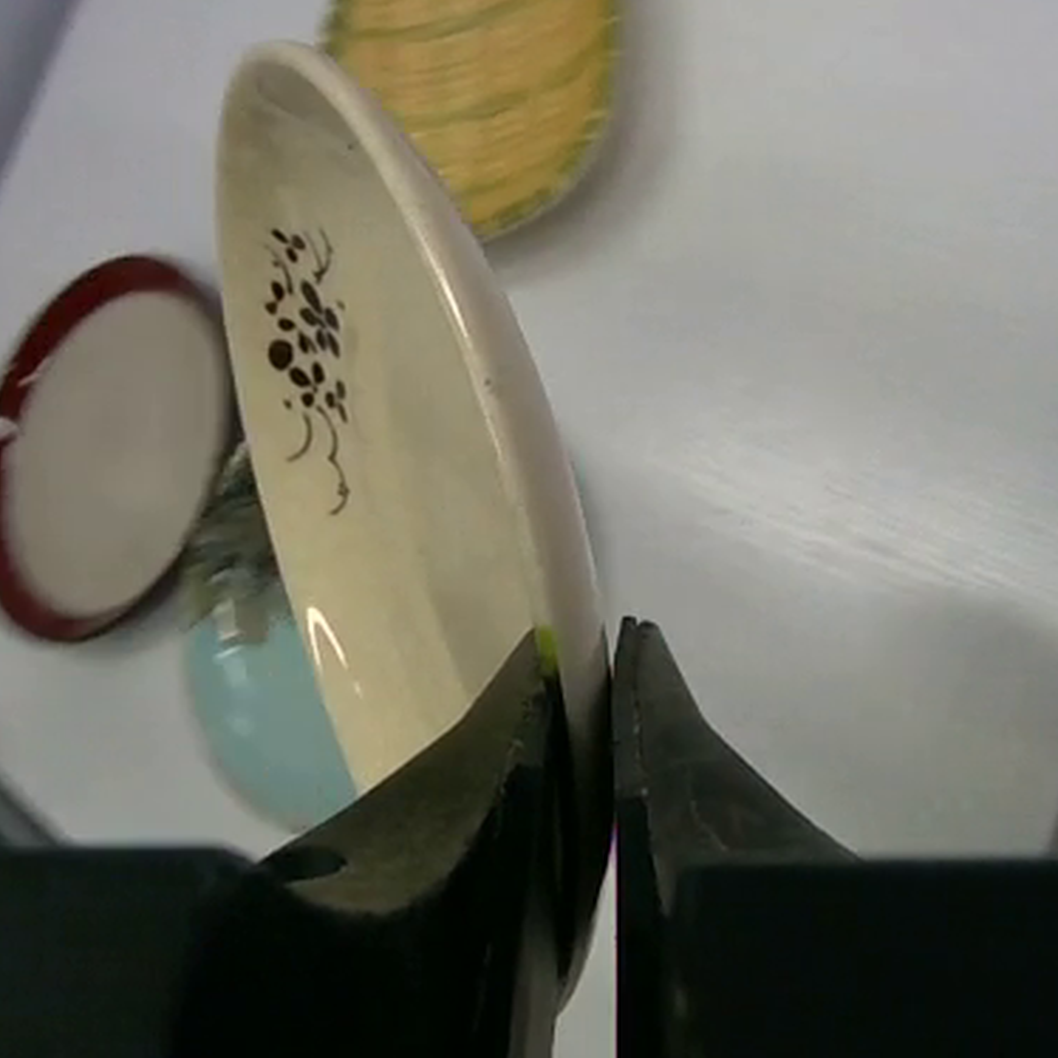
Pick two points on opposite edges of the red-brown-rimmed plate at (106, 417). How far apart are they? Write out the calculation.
Actual size ≈ 19.9 cm
Edge pixels: (11, 621), (185, 274)
Size in pixels = √((185 − 11)² + (621 − 274)²) = 388 px
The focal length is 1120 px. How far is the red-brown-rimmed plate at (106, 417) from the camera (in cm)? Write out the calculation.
Distance from the camera = focal length × actual size / size in pixels = 1120 × 19.9 / 388 = 57.4 cm
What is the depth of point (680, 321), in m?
0.427
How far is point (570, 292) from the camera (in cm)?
45.7
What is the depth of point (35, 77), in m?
0.723
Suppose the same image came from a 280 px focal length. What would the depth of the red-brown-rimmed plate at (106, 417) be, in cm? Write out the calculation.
Distance from the camera = focal length × actual size / size in pixels = 280 × 19.9 / 388 = 14.4 cm
